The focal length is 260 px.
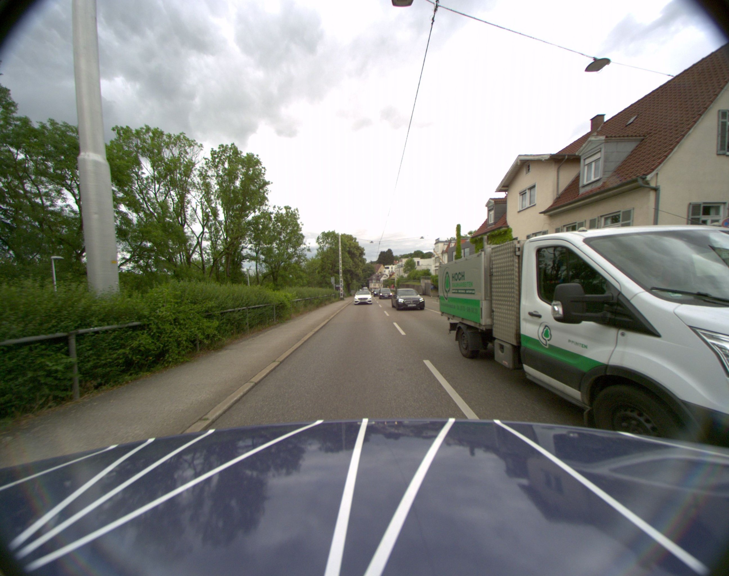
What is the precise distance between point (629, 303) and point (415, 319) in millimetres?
10240

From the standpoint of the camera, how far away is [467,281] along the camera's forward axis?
16.5 feet

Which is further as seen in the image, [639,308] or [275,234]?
[275,234]

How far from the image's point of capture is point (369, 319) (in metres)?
13.9

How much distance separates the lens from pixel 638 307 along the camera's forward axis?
9.61ft

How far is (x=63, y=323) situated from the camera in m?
3.58

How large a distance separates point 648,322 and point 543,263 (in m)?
1.24

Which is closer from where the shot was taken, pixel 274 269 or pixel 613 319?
pixel 613 319

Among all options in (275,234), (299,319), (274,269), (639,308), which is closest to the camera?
(639,308)

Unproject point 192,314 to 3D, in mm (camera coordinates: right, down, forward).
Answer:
(-3862, 527, 5695)

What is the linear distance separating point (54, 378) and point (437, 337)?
26.8 feet

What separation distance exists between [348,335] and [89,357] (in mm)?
6464

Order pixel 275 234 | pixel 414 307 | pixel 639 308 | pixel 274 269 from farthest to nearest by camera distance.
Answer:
pixel 274 269, pixel 275 234, pixel 414 307, pixel 639 308

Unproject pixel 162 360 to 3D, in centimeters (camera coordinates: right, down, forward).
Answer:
(-400, 137, 504)

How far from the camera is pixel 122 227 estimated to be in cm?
1932

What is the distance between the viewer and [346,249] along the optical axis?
53.4 metres

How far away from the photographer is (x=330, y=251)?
52339mm

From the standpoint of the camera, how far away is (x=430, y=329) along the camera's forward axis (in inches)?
395

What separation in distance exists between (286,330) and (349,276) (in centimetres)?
4739

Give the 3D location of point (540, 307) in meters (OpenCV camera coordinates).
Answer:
(2.06, 0.20, 3.03)

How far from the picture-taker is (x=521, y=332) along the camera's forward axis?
3325mm

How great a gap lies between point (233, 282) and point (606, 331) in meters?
43.9
